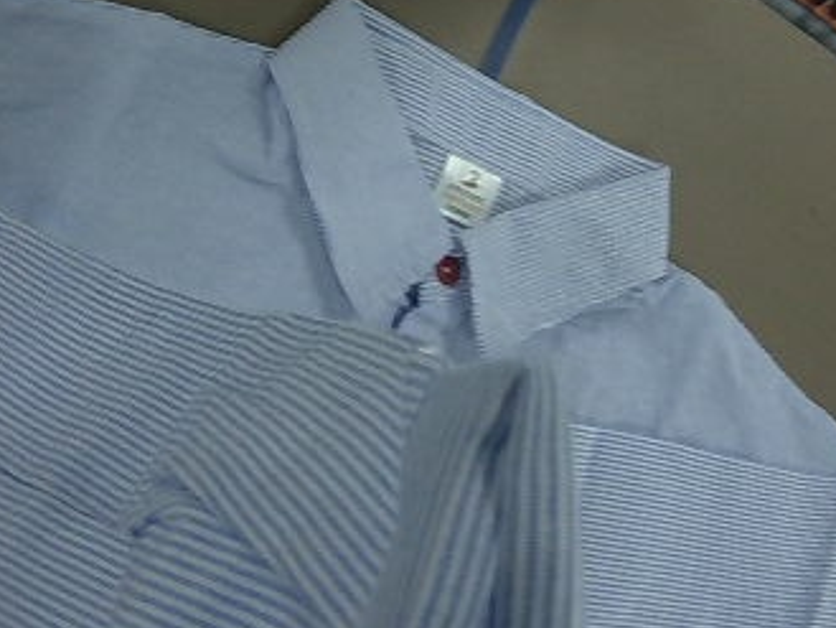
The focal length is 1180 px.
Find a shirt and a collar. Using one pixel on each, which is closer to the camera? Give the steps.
Shirt: pixel (247, 174), depth ≈ 43.7 cm
Collar: pixel (575, 235), depth ≈ 49.2 cm
Compare the depths: 43.7 < 49.2
Closer to the camera: shirt
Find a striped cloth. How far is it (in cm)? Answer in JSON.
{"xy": [11, 517], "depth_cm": 38.3}
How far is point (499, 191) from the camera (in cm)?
48.7
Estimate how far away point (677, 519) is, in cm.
50.9
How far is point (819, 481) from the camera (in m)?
0.550
